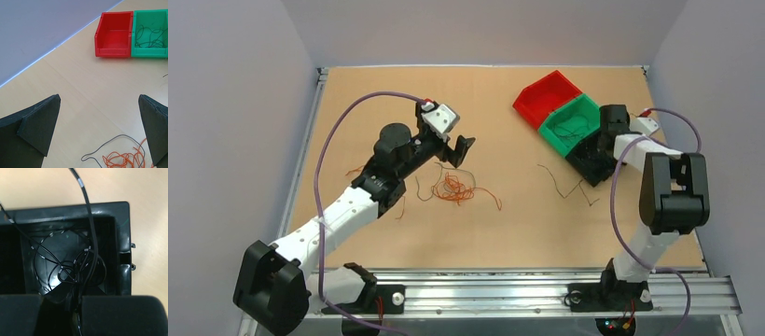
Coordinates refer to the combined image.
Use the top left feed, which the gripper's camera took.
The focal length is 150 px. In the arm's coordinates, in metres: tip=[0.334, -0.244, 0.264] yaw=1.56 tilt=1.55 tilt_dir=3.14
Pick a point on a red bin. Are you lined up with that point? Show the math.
Red bin: at (113, 51)
Going straight down, the gripper lands at: (120, 151)
Error right in the picture ≈ -0.001 m
Error up in the picture ≈ 0.294 m
Picture right, in the arm's axes = (cos(yaw), sin(yaw)) = (cos(1.56), sin(1.56)) = (0.011, 1.000)
Picture up, in the arm's axes = (-sin(yaw), cos(yaw)) = (-1.000, 0.011)
Move = error right * picture right + error up * picture up = -0.001 * (0.011, 1.000) + 0.294 * (-1.000, 0.011) = (-0.294, 0.002) m
New position = tip + move = (0.334, -0.244) + (-0.294, 0.002) = (0.040, -0.242) m
Length of the move = sqrt((-0.294)^2 + 0.002^2) = 0.294 m
Lined up (within 0.02 m)? 0.294 >= 0.02, so no
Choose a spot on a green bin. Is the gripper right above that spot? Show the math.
Green bin: at (150, 52)
Going straight down, the gripper lands at: (120, 151)
Error right in the picture ≈ 0.117 m
Error up in the picture ≈ 0.272 m
Picture right, in the arm's axes = (cos(yaw), sin(yaw)) = (cos(1.56), sin(1.56)) = (0.011, 1.000)
Picture up, in the arm's axes = (-sin(yaw), cos(yaw)) = (-1.000, 0.011)
Move = error right * picture right + error up * picture up = 0.117 * (0.011, 1.000) + 0.272 * (-1.000, 0.011) = (-0.271, 0.120) m
New position = tip + move = (0.334, -0.244) + (-0.271, 0.120) = (0.063, -0.124) m
Length of the move = sqrt((-0.271)^2 + 0.120^2) = 0.296 m
Lined up (within 0.02 m)? 0.296 >= 0.02, so no
